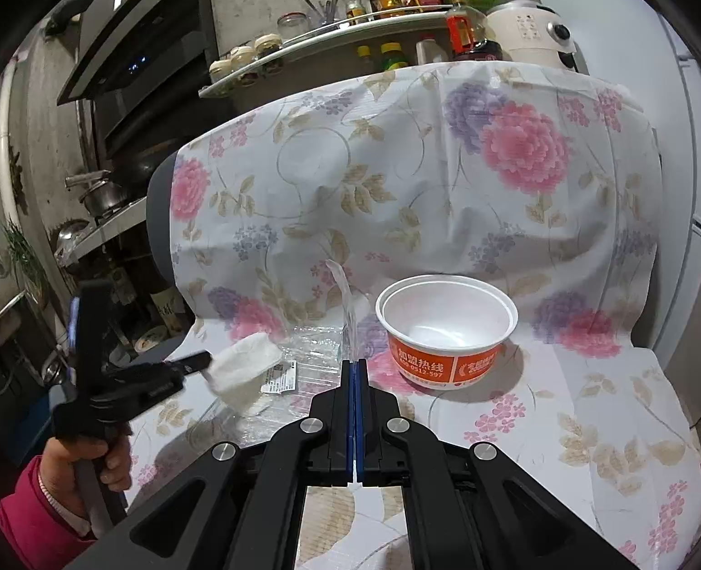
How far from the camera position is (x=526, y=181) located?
24.8cm

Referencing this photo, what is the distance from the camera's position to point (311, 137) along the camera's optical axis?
30.3 cm

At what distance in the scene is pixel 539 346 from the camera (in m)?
0.282

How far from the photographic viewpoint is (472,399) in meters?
0.241

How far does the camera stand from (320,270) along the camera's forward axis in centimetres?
35.7

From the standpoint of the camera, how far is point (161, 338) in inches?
44.35

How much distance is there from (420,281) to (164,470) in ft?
1.212

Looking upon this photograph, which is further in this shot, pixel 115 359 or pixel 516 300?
pixel 115 359

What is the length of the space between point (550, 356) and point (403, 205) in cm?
25.0

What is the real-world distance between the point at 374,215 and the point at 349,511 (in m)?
0.292

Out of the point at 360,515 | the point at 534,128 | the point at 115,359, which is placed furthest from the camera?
the point at 115,359

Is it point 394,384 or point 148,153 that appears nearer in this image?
point 394,384

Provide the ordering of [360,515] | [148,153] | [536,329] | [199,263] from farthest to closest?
[148,153]
[199,263]
[536,329]
[360,515]

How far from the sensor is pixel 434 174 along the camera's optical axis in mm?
280

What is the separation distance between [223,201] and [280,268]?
13.7cm

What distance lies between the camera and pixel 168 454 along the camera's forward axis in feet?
0.728

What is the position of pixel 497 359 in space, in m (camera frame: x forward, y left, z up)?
(0.283, -0.170, -0.085)

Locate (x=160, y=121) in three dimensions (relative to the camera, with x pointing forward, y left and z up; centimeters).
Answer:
(79.8, 76.8, 67.9)

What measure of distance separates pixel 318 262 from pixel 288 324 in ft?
0.368

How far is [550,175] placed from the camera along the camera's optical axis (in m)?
0.234

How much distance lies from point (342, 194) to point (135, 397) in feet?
0.931

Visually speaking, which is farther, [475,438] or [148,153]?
[148,153]

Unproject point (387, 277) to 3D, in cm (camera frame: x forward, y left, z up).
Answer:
(34.8, -4.6, 1.0)
